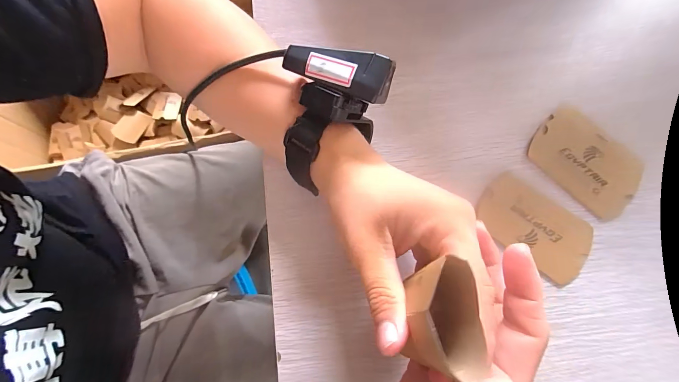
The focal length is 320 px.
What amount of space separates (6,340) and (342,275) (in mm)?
249

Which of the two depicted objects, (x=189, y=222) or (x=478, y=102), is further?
(x=189, y=222)

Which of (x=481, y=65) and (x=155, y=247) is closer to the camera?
(x=481, y=65)

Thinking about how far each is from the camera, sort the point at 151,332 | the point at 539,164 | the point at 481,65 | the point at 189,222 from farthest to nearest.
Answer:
the point at 189,222 → the point at 151,332 → the point at 481,65 → the point at 539,164

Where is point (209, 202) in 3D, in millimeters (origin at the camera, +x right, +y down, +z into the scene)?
(-193, 17, 477)

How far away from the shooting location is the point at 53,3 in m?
0.216

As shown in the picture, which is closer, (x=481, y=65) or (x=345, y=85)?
(x=345, y=85)

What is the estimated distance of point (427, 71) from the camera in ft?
1.032

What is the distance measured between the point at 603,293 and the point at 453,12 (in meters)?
0.294

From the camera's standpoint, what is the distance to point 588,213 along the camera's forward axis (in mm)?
279

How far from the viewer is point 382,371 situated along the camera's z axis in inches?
9.68

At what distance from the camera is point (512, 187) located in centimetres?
28.3

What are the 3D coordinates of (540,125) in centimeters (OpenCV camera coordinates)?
(18.8, -6.1, 29.9)

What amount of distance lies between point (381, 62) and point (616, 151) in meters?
0.250

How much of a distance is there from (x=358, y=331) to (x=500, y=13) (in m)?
0.341

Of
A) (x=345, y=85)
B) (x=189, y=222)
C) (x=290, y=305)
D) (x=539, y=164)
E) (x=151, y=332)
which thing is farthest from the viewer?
(x=189, y=222)

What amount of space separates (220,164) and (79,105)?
613mm

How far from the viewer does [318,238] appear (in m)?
0.272

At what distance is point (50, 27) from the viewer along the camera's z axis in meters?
0.215

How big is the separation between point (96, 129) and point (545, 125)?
3.011ft

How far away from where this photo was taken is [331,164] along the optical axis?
0.709 feet

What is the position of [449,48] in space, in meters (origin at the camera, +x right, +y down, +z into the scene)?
(0.111, -0.144, 0.322)

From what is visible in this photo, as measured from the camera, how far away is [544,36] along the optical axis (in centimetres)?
32.6
